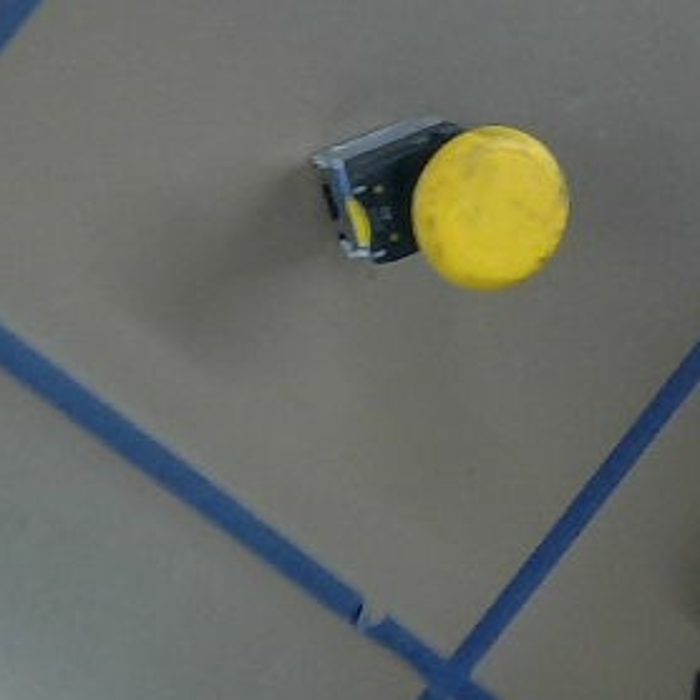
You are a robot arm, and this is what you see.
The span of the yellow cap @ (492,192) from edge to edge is 4 cm.
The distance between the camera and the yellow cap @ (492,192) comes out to 28 cm.
